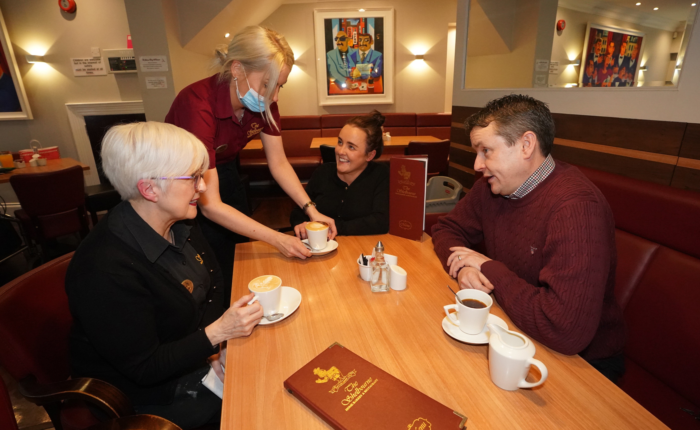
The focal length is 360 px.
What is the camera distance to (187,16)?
14.5 feet

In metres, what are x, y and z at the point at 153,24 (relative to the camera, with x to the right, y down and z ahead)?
(-2.14, -2.07, 3.89)

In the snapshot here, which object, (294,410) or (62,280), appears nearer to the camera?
(294,410)

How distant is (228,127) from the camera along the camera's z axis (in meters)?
1.84

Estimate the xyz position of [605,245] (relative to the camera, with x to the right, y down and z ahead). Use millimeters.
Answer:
(769, 92, 1076)

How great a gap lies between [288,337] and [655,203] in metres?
1.41

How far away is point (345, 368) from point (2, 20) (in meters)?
6.60

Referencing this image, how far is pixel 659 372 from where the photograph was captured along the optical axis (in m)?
1.32

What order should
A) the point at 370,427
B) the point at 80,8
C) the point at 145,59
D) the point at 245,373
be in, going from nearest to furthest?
the point at 370,427, the point at 245,373, the point at 145,59, the point at 80,8

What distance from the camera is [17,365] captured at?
1097 mm

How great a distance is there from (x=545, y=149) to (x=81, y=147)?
247 inches

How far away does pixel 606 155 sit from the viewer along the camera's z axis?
1688 mm

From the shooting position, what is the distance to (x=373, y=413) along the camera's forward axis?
0.78 metres

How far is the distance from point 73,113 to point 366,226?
17.9ft

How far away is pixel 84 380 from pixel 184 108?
3.76 ft

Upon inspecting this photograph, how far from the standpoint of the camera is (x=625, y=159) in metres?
1.61

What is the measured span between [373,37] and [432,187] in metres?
4.79

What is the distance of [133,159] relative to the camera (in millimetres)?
1127

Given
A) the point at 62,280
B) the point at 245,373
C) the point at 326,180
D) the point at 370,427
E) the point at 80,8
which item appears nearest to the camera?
the point at 370,427

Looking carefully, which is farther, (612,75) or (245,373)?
(612,75)

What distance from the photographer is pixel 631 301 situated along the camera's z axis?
1.42 m

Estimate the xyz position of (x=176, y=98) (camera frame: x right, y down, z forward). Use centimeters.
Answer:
(-82, -55, 169)
